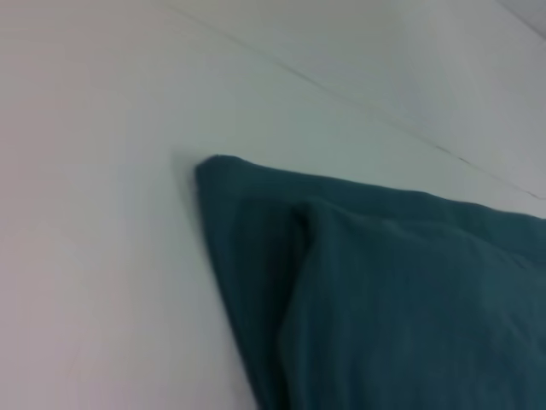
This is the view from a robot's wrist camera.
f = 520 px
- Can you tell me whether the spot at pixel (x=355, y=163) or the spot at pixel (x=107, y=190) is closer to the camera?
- The spot at pixel (x=107, y=190)
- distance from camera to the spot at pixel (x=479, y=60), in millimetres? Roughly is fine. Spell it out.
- Six hundred forty-six millimetres
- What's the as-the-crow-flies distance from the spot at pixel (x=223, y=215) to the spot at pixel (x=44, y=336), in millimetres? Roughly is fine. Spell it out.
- Ninety-one millimetres
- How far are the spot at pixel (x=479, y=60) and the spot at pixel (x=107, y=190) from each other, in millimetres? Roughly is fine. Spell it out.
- Five hundred seventy-four millimetres
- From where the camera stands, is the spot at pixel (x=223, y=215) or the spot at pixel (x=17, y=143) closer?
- The spot at pixel (x=17, y=143)
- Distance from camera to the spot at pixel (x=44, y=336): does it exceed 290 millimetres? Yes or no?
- No
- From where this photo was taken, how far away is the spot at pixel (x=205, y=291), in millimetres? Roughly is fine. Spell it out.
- Two hundred five millimetres
